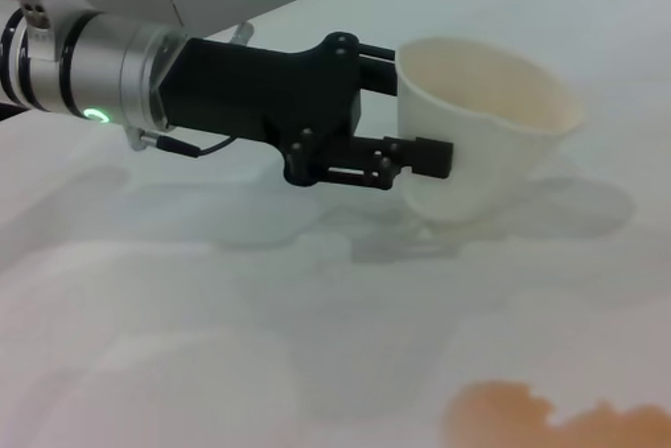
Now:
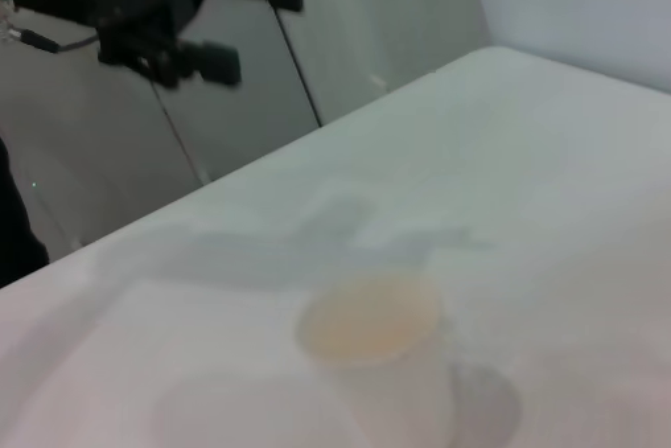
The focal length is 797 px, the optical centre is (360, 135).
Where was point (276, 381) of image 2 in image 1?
[260, 206]
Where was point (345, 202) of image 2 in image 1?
hidden
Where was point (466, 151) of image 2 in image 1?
[467, 12]
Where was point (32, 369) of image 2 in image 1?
[21, 193]
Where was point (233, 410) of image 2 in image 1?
[215, 229]
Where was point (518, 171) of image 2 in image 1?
[517, 29]
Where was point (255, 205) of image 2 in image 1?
hidden
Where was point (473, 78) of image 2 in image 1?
out of view
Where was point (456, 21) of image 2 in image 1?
out of view
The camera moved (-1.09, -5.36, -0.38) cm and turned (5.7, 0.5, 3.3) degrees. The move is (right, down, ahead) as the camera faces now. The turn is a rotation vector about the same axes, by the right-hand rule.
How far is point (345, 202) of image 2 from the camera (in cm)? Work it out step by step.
In image 1: hidden, so can't triangulate
Estimated depth: about 65.9 cm
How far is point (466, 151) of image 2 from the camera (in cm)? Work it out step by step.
In image 1: (467, 12)
Lens distortion: small
Corrected for the turn = (467, 12) rotated by (-5.7, -0.5, -3.3) degrees = (454, 87)
Parallax in y = 87 - 151 = -64 px
Pixels from centre = 87 - 135 = -48 px
Depth = (focal length * move down - pixels from centre * move ahead) / parallax = (797 * (-5.36) - (-48) * (-0.38)) / (-64) = (-4271.92 - 18.24) / (-64) = -4290.16 / (-64) = 67.0 cm
